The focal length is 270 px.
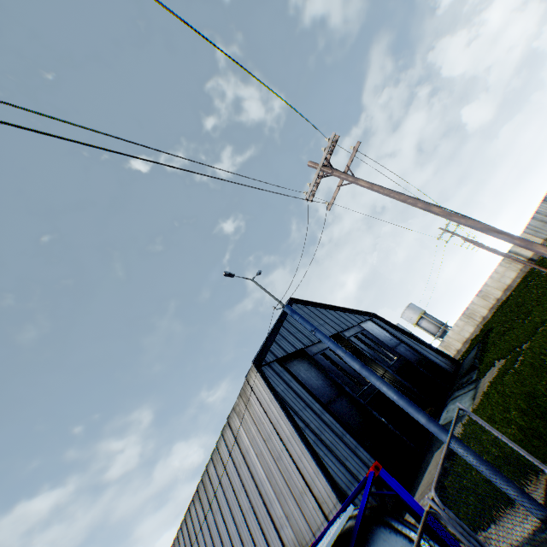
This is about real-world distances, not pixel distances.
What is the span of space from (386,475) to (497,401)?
37.1 feet

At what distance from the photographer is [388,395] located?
24.9 ft

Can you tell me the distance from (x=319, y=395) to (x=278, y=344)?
4.96 meters

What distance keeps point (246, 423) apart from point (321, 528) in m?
7.26

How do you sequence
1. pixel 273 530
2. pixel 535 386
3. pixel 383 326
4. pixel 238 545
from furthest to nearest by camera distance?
pixel 383 326, pixel 238 545, pixel 273 530, pixel 535 386

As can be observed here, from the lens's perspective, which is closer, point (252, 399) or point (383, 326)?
point (252, 399)

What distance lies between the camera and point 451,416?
19.1 m

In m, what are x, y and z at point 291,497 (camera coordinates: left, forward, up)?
(-1.01, 15.03, -12.33)

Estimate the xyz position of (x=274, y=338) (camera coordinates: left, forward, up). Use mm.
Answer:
(-108, 22938, -5412)

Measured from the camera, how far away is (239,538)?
1825 centimetres

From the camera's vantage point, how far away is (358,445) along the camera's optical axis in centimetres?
1630

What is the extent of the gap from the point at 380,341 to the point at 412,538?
27.7 metres

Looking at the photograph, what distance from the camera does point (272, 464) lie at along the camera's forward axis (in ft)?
54.1

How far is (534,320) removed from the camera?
53.2 ft

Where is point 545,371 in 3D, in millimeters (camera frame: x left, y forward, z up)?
(-10109, 10156, -3634)

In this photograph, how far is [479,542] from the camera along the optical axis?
4035mm

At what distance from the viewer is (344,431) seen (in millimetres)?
16875

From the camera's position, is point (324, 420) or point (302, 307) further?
point (302, 307)

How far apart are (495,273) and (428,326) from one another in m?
17.1

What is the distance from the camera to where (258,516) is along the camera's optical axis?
1711cm

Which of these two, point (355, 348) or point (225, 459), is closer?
point (225, 459)

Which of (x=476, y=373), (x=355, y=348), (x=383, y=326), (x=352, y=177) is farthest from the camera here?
(x=355, y=348)

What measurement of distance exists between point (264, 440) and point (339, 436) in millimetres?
4672
